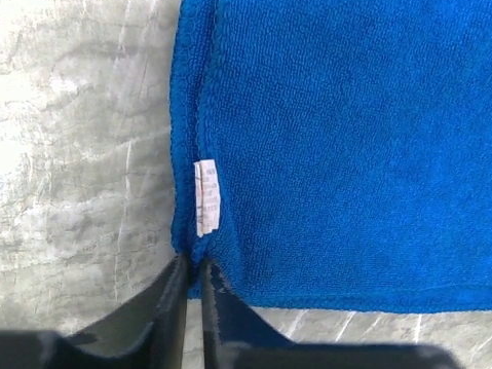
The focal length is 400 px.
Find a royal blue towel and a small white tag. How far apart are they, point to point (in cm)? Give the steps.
Royal blue towel: at (361, 104), depth ~ 14.6 cm
Small white tag: at (207, 194), depth ~ 14.3 cm
Gap in the image plane ~ 6.5 cm
Depth gap = 14.6 - 14.3 = 0.3 cm
Straight-line distance = sqrt(gap in the image plane**2 + depth gap**2) = sqrt(6.5**2 + 0.3**2) = 6.5 cm
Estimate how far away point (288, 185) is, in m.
0.153
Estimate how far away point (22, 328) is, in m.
0.155
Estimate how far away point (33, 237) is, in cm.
14.1
